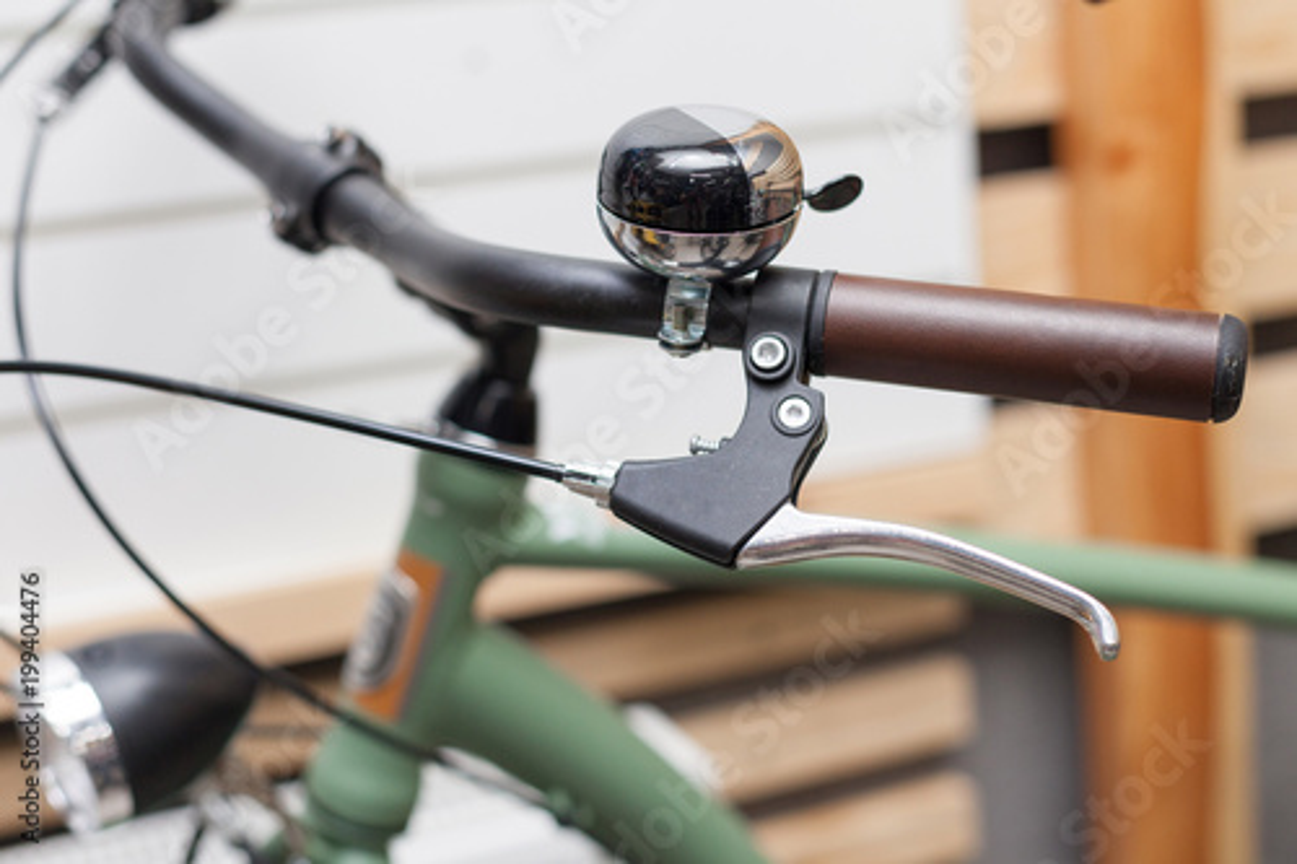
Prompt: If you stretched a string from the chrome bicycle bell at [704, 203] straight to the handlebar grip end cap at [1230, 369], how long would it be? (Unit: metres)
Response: Close to 0.160 metres.

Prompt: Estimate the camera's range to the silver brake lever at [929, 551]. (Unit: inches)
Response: I'd say 22.4 inches.

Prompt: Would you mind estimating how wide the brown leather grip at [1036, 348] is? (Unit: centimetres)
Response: About 2.9 centimetres across.

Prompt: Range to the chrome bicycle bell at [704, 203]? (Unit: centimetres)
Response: I'd say 58.4 centimetres.

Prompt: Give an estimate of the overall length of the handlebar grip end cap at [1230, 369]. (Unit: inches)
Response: It comes to about 1.2 inches.

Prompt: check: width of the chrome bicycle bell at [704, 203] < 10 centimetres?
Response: Yes.

